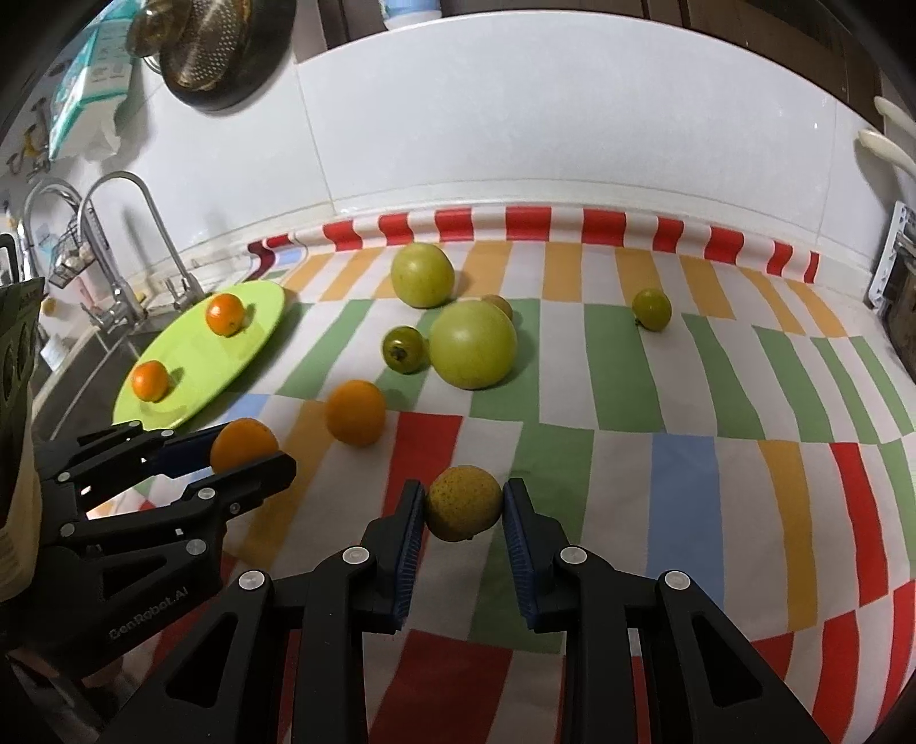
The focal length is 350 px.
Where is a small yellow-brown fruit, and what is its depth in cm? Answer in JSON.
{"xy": [464, 502], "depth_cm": 10.8}
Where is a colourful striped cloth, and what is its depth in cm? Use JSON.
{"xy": [687, 470], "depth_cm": 14.8}
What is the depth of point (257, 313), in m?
0.29
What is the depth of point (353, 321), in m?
0.27
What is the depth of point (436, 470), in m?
0.17
